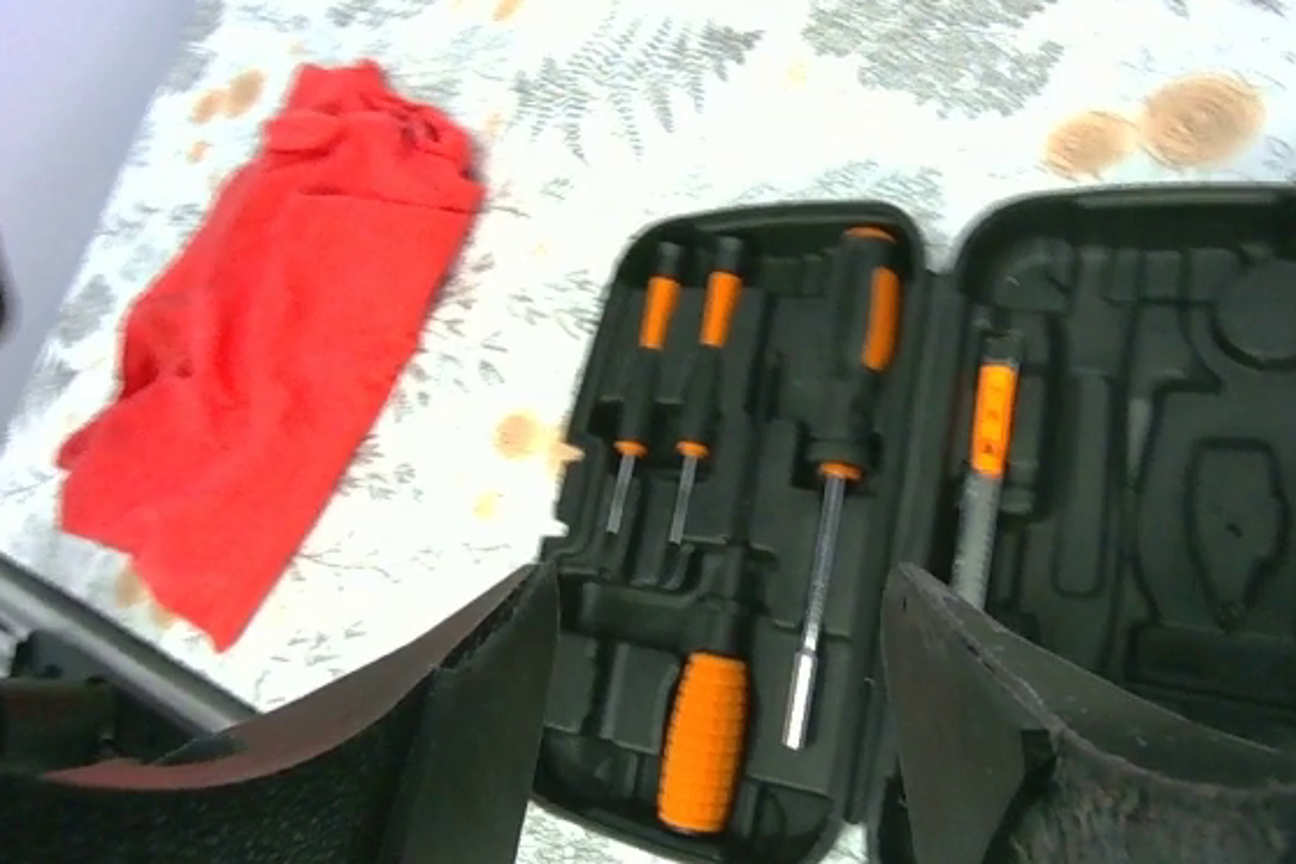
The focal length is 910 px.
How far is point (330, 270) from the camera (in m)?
0.487
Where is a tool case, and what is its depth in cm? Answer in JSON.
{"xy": [1220, 458], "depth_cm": 28.9}
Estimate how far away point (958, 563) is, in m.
0.311
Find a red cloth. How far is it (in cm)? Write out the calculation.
Pixel: (272, 342)
Edge pixels: (133, 561), (412, 105)
Span in pixels = √((412 - 133)² + (561 - 105)²) = 535 px
Real span ≈ 30.0 cm
Depth = focal length × real span / span in pixels = 910 × 30.0 / 535 = 51.0 cm
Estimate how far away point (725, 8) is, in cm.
45.6
